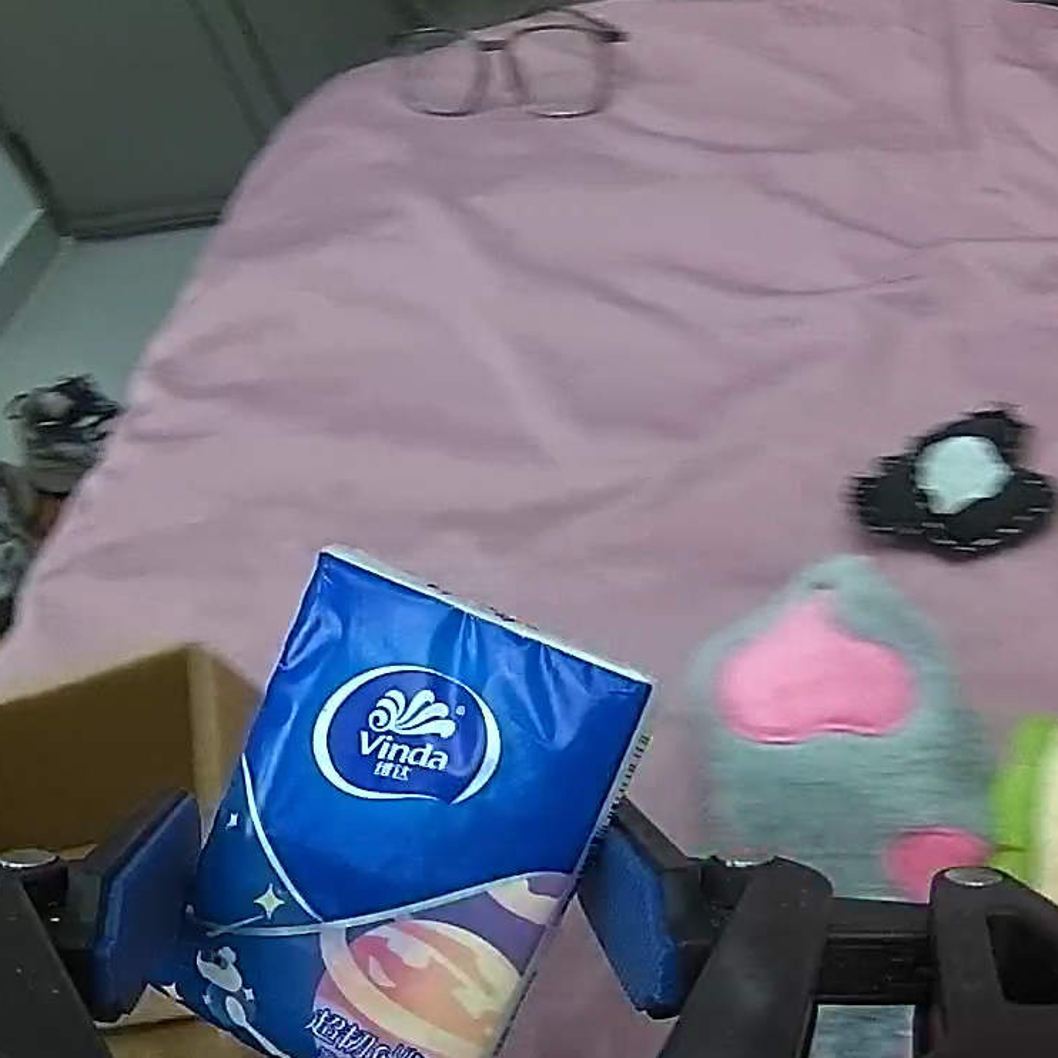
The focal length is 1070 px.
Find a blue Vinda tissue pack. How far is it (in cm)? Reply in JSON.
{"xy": [431, 767], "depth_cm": 12.0}
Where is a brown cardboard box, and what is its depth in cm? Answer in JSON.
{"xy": [52, 767], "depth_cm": 31.0}
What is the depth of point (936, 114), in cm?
41.4
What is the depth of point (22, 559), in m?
1.104
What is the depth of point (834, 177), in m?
0.414
